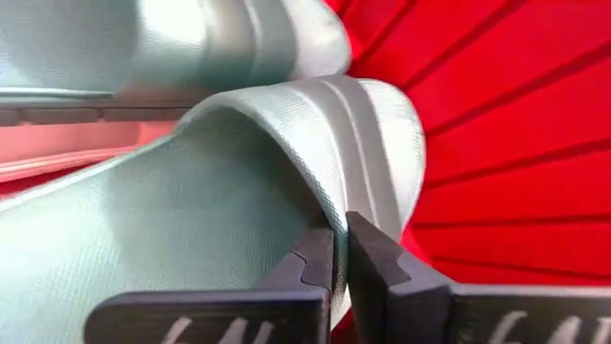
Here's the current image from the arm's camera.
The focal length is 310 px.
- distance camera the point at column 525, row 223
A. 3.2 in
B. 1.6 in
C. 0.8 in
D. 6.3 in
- D
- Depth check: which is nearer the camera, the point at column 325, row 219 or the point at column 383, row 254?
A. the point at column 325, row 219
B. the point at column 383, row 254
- B
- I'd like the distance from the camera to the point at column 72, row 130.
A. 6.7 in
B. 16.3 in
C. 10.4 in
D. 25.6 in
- A
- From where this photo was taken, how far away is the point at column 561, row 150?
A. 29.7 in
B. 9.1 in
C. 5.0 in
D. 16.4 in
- C
